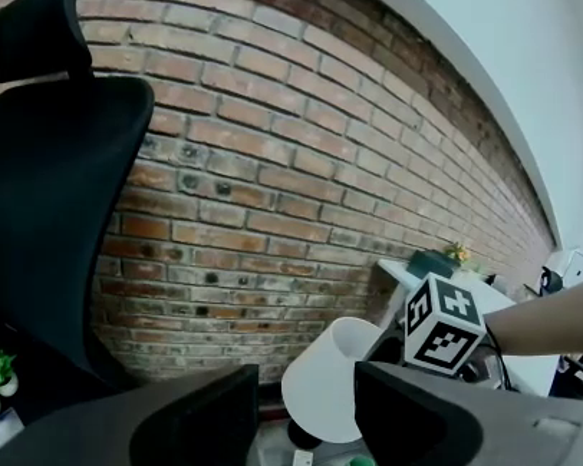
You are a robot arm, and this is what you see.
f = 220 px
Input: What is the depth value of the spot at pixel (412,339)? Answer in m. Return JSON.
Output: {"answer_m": 0.192}
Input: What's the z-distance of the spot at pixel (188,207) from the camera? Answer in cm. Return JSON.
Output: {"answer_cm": 49.0}
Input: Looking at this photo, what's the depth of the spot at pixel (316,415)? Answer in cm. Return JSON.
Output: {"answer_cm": 30.1}
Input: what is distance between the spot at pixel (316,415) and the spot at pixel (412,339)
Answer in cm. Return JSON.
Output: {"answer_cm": 24.9}
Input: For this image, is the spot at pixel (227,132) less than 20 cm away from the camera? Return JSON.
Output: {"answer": false}
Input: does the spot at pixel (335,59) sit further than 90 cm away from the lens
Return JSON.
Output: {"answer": false}
